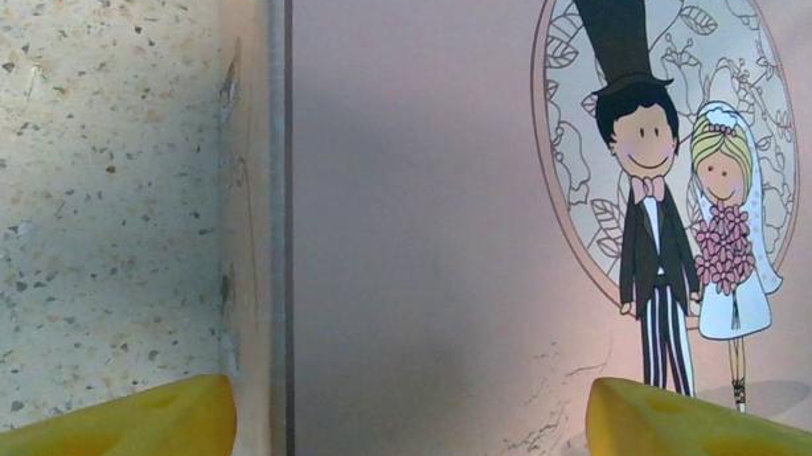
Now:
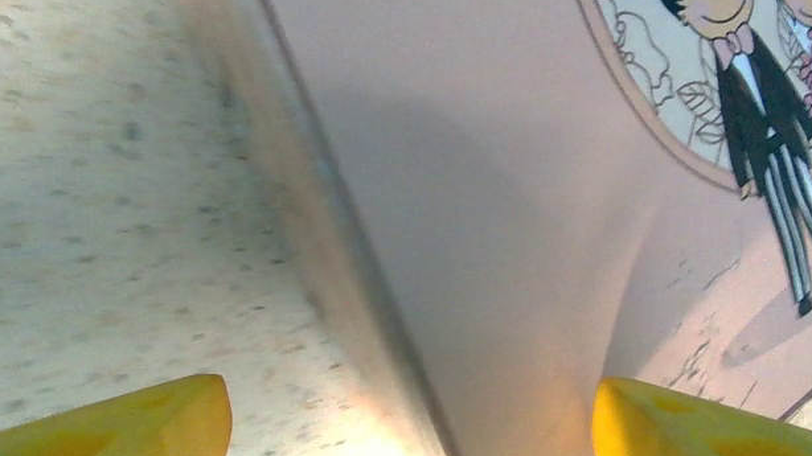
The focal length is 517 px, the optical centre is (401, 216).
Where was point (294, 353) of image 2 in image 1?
hidden
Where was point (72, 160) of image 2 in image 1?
[191, 147]
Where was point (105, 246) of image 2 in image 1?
[219, 220]
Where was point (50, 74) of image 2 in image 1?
[173, 75]
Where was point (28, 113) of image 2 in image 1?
[156, 107]
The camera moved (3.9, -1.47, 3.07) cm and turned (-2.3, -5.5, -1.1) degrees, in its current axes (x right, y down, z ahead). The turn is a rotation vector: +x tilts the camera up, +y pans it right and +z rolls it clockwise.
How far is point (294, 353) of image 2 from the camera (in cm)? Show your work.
Match in image 1: hidden, so can't triangulate
Depth by eye ≈ 15.9 cm
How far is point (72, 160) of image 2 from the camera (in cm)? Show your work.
Match in image 1: (191, 147)
Lens distortion: small
Without the rotation = (191, 147) rotated by (2.3, 5.5, 1.1) degrees = (247, 125)
Disparity in x = 247 - 72 = 175 px
Pixels from centre = 247 - 401 = -154 px
Depth = (focal length * move right - pixels from centre * move ahead) / disparity = (517 * 3.9 - (-154) * 3.07) / 175 = (2016.3 - (-472.78)) / 175 = 2489.08 / 175 = 14.2 cm
